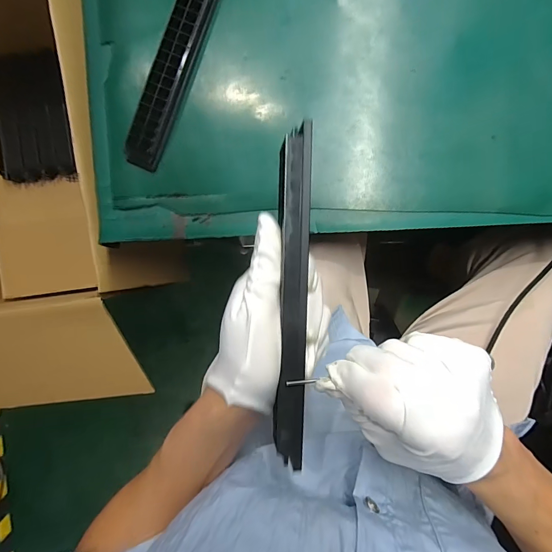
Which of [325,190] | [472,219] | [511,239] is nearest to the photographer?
[472,219]

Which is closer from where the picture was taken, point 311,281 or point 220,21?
point 311,281

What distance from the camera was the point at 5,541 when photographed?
1.285 metres

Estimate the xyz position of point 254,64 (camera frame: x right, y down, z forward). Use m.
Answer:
(-0.021, -0.230, 0.411)

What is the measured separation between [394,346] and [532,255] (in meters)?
0.343

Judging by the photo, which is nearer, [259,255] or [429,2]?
[259,255]

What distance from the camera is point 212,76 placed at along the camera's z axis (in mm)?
405

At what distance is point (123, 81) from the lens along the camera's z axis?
0.410 meters

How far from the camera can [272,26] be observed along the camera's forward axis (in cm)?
40.4

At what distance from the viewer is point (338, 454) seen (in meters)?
0.298

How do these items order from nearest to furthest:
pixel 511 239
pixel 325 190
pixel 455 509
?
pixel 455 509
pixel 325 190
pixel 511 239

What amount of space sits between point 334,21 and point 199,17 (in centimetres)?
14.0

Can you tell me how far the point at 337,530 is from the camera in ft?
0.637

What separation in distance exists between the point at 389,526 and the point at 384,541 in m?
0.015

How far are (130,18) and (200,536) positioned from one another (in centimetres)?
48.4

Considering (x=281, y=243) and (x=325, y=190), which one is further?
(x=325, y=190)

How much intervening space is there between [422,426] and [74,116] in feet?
1.746

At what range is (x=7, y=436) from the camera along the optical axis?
129.7 centimetres

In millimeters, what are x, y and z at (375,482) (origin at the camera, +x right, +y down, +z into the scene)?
(77, 158, 255)

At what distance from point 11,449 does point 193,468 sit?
57.81 inches

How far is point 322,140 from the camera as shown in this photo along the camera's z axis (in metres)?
0.425

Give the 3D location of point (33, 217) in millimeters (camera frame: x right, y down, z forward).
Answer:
(-530, -123, 841)

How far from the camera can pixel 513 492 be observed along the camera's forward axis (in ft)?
0.712
